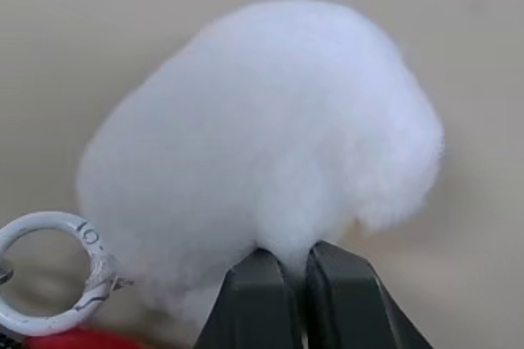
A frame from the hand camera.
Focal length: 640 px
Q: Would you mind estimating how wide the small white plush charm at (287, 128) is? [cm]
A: 5.6 centimeters
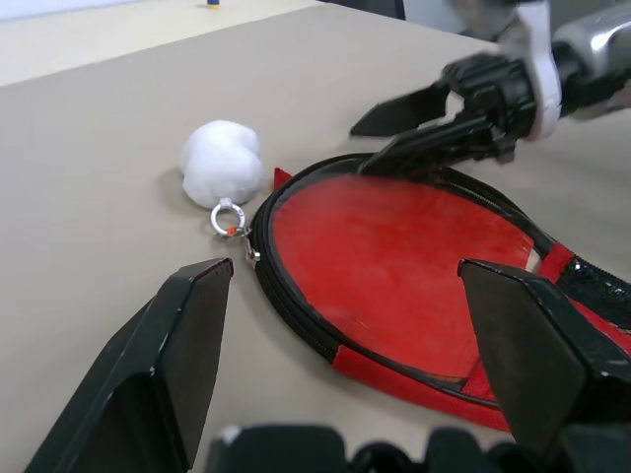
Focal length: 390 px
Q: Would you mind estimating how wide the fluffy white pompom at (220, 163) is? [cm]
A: 5.1 centimeters
